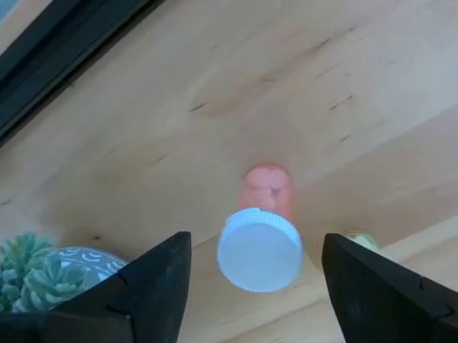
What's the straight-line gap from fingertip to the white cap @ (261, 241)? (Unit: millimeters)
Around 11 millimeters to the white cap @ (261, 241).

